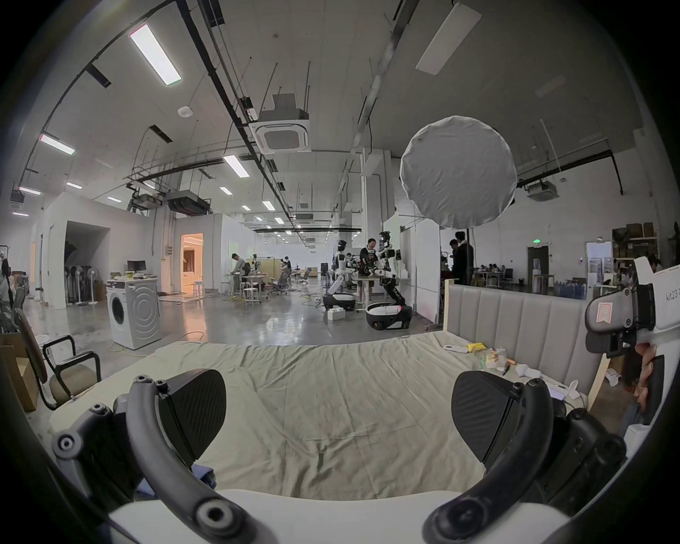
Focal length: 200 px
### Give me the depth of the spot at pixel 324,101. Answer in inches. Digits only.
156.3

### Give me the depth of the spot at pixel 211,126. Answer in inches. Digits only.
159.0

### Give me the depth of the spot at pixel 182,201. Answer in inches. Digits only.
201.9

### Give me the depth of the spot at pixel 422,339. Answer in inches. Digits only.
48.0

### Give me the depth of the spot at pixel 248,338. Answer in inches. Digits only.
101.8

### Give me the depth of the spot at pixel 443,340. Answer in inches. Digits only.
45.3

